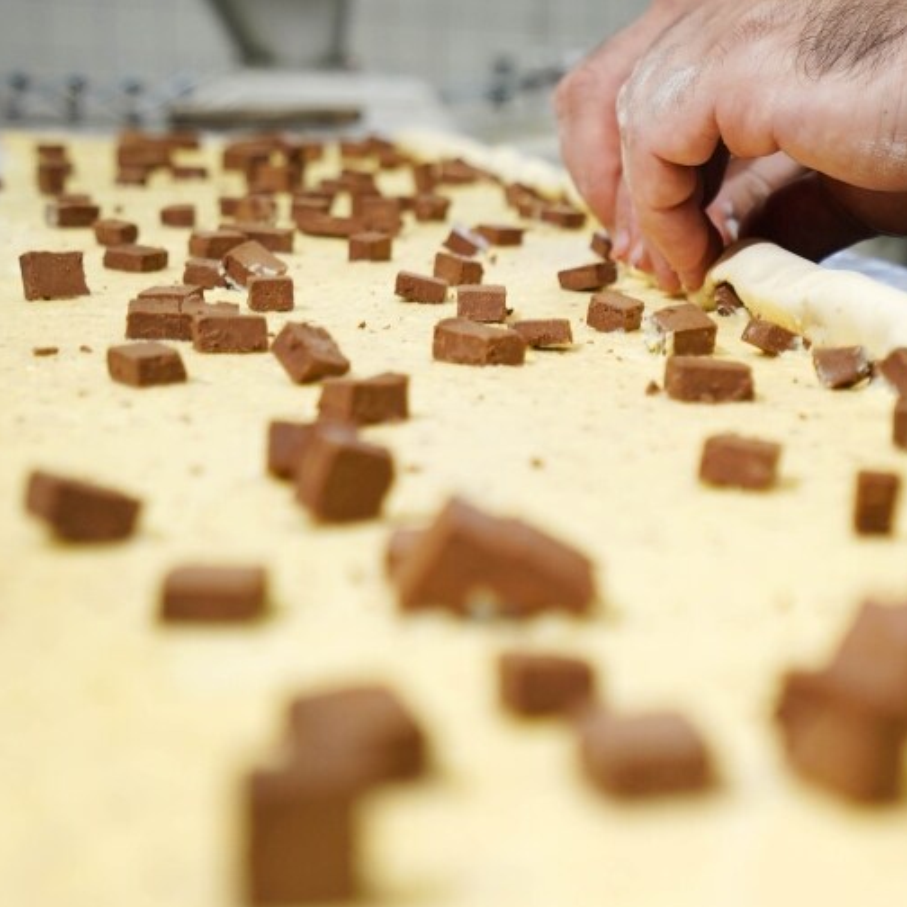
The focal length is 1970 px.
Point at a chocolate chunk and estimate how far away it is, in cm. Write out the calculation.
Location: (493, 567)
Endpoints: (407, 558), (592, 578)
Size in pixels = sqrt((592 - 407)**2 + (578 - 558)**2) = 186 px
True size ~ 2.5 cm
Distance = focal length * true size / size in pixels = 1970 * 2.5 / 186 = 26.5 cm
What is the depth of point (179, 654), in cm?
25.3
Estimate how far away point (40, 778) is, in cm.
22.8
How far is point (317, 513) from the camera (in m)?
0.293
